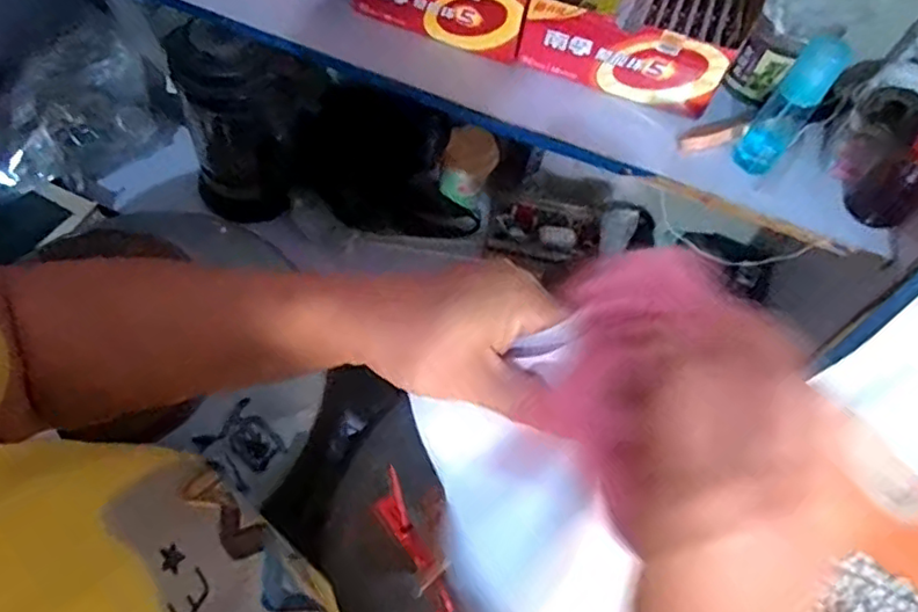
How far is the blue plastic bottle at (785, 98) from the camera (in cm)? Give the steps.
Edge pixels: (840, 37), (743, 171)
True span ≈ 14.5 cm
Span in the image = √((840 - 743)² + (171 - 37)²) = 165 px
Focal length ≈ 670 px
Depth = focal length × true span / span in the image = 670 × 14.5 / 165 = 58.9 cm
